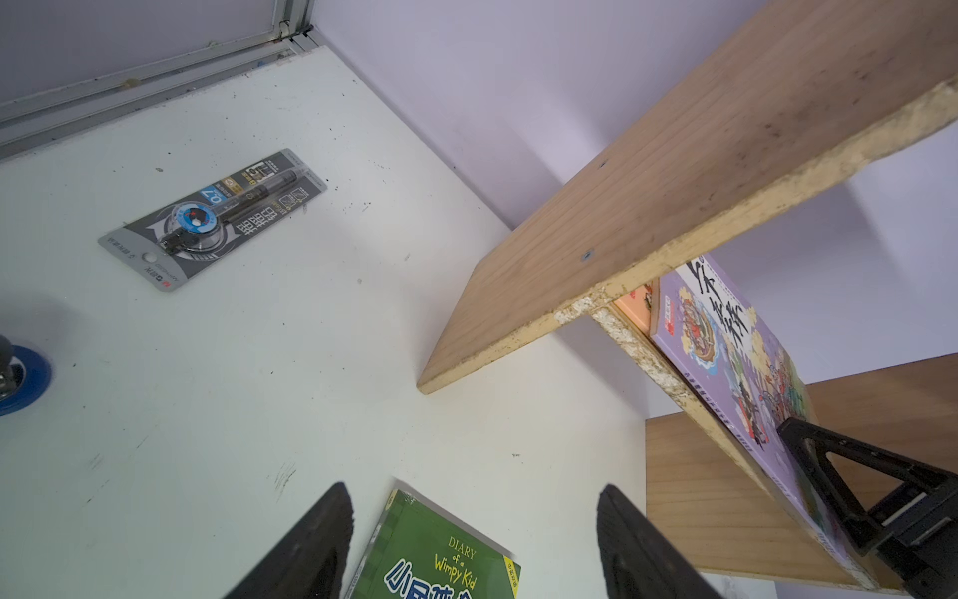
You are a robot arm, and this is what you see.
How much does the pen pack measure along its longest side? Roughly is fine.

0.18 metres

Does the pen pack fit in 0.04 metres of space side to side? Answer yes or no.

No

